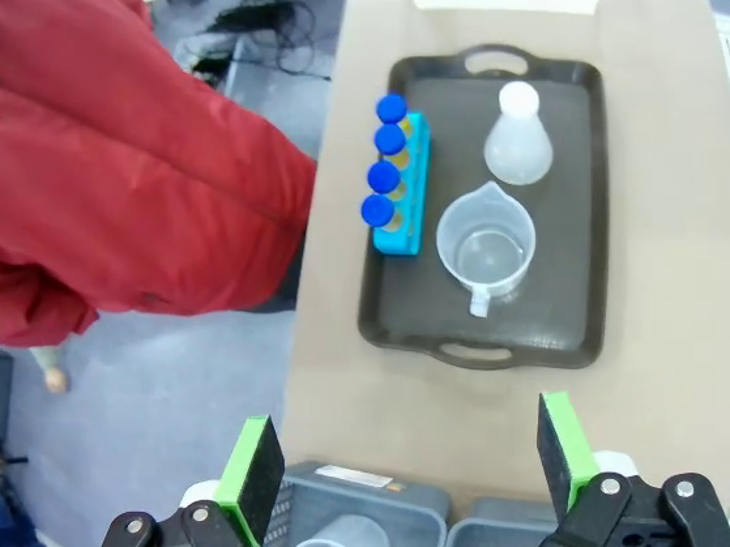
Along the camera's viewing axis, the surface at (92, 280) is 0.49 m out.
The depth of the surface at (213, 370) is 1.68 m.
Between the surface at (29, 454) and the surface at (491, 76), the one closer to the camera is the surface at (491, 76).
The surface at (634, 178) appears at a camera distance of 0.52 m.
